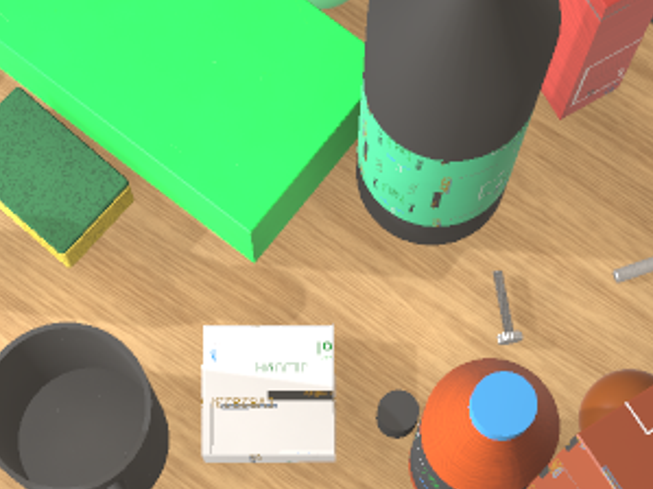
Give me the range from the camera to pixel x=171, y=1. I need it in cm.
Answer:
about 97.2 centimeters
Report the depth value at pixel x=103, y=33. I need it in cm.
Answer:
about 96.7 centimeters
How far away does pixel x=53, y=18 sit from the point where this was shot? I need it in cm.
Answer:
about 96.9 centimeters
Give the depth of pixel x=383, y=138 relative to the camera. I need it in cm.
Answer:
about 86.8 centimeters
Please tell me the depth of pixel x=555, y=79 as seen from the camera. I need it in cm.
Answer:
about 99.2 centimeters
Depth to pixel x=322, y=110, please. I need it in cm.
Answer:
about 95.6 centimeters
